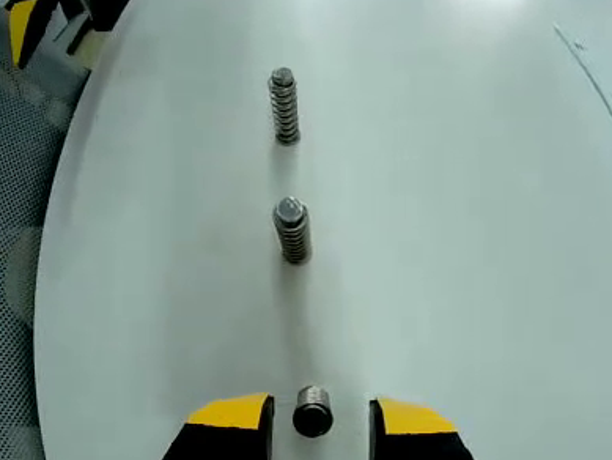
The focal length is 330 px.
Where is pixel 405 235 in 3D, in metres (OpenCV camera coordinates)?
(0.060, 0.003, 0.197)

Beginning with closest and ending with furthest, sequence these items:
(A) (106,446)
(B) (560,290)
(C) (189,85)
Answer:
(A) (106,446) → (B) (560,290) → (C) (189,85)

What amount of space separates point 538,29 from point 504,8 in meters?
0.052

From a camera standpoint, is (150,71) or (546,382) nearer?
(546,382)

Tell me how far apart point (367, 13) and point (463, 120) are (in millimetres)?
153

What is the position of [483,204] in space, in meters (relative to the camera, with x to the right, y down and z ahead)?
(0.120, -0.018, 0.204)

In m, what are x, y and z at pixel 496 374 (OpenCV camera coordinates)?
(0.115, 0.086, 0.165)

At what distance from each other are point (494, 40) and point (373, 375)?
0.342 m

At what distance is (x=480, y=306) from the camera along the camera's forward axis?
0.590 ft

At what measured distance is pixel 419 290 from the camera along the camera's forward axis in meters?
0.185

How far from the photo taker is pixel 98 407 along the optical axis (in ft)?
0.525

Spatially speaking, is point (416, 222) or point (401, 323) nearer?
point (401, 323)

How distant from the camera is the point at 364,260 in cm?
19.2

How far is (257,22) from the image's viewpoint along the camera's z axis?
27.5 centimetres

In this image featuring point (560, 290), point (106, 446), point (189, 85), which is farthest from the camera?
point (189, 85)

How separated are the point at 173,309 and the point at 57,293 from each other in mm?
98

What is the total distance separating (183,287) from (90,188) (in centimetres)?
11.6

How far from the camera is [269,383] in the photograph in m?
0.168

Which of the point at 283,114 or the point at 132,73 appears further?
the point at 132,73

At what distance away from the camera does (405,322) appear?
7.03 inches

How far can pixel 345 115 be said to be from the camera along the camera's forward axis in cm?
22.9

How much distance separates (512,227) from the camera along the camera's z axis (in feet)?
0.648

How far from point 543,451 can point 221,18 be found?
0.456m
